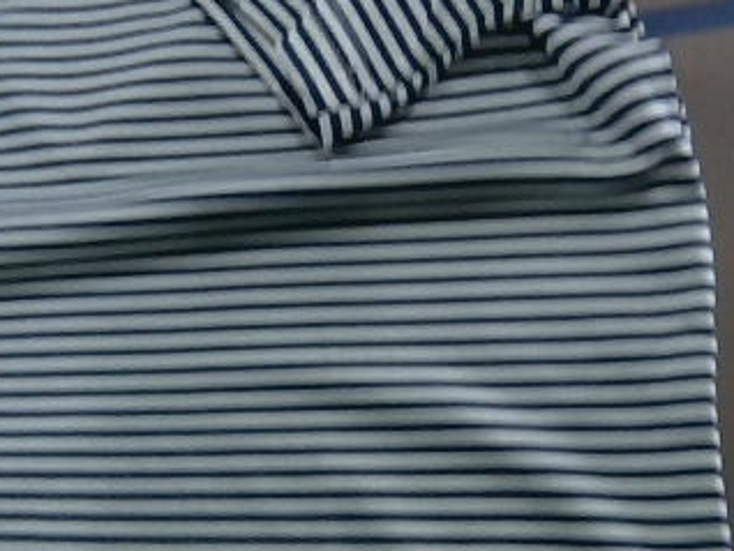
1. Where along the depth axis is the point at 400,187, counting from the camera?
~12.3 inches
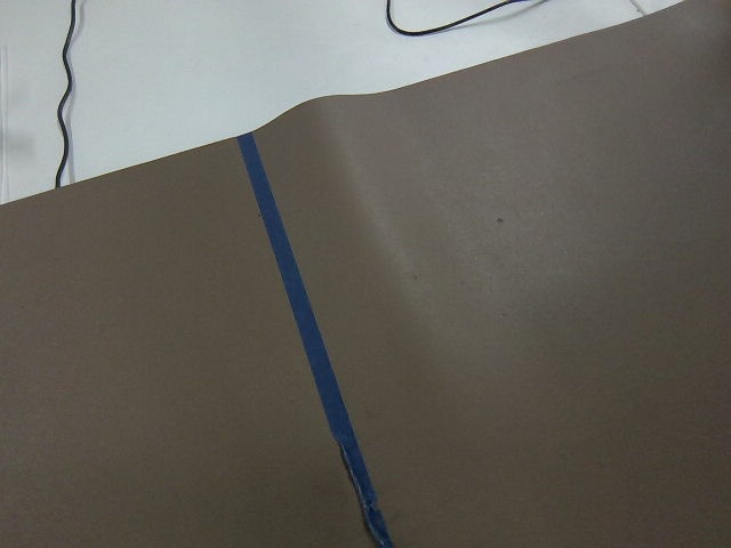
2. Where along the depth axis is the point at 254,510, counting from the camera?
~9.4 inches
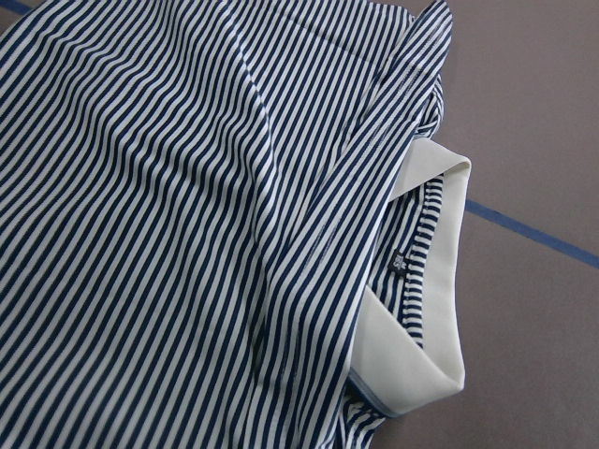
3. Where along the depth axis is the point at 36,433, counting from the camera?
~7.6 inches
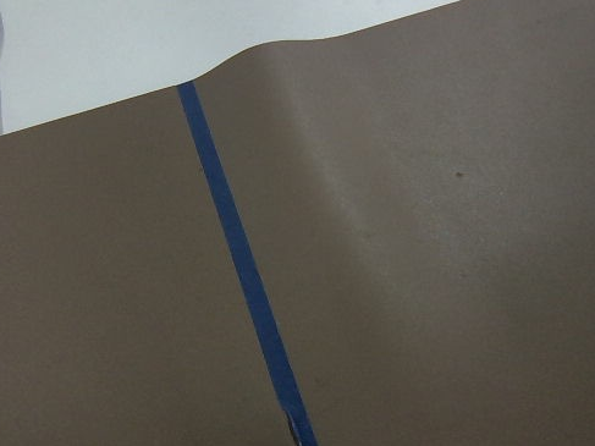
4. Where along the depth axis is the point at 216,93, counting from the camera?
~13.2 inches
